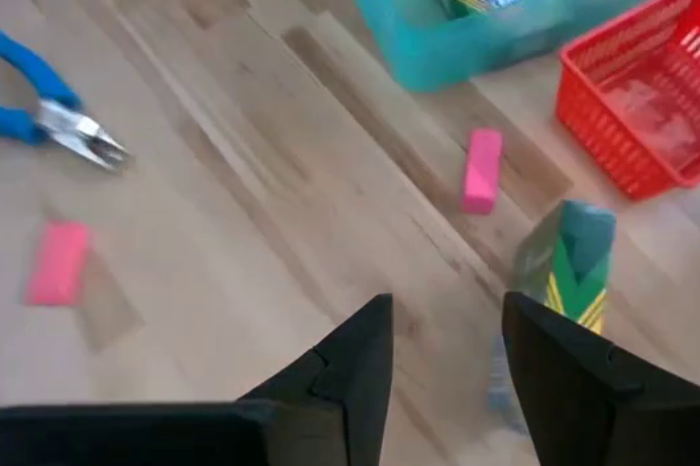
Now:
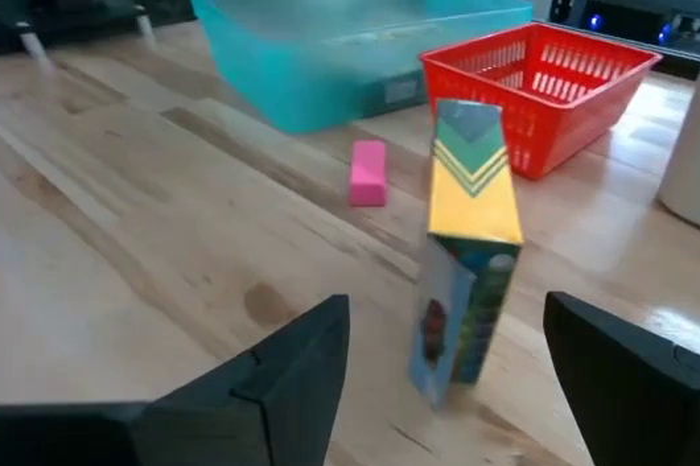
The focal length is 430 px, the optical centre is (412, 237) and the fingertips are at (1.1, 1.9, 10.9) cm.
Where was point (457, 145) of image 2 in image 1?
[566, 286]
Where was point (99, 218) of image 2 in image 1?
[256, 192]
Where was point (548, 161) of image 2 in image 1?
[653, 196]
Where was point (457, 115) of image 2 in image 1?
[577, 234]
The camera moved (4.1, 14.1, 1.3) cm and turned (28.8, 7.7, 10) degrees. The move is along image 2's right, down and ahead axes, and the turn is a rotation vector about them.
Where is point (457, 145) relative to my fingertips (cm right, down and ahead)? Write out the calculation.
In image 1: (566, 286)
Lens distortion: small
Corrected for the turn = (566, 286) rotated by (-28.8, -7.7, -10) degrees = (553, 502)
Disparity in y = 502 - 145 = 357 px
Pixels from centre = 502 - 237 = 265 px
Depth = (focal length * move down - pixels from centre * move ahead) / disparity = (430 * 14.1 - 265 * 1.3) / 357 = (6063 - 344.5) / 357 = 5718.5 / 357 = 16.0 cm
Right of the camera = (x - centre x) * depth / focal length = (457 - 412) * 16.0 / 430 = 1.7 cm
Down from the camera = (y - centre y) * depth / focal length = (145 - 237) * 16.0 / 430 = -3.4 cm
Offset = (right, down, depth) - fingertips = (1.7, -3.4, 16.0) - (1.1, 1.9, 10.9) = (0.6, -5.3, 5.1) cm
Between the fingers? no
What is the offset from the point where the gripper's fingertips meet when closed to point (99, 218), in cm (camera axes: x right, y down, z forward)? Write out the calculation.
In image 1: (256, 192)
Lens distortion: small
Corrected for the turn = (256, 192) rotated by (-28.8, -7.7, -10) degrees = (181, 462)
Disparity in y = 462 - 218 = 244 px
Pixels from centre = 462 - 237 = 225 px
Depth = (focal length * move down - pixels from centre * move ahead) / disparity = (430 * 14.1 - 225 * 1.3) / 244 = (6063 - 292.5) / 244 = 5770.5 / 244 = 23.6 cm
Right of the camera: about -17.4 cm
Down from the camera: about -1.0 cm
Offset = (right, down, depth) - fingertips = (-17.4, -1.0, 23.6) - (1.1, 1.9, 10.9) = (-18.5, -2.9, 12.7) cm
Between the fingers? no
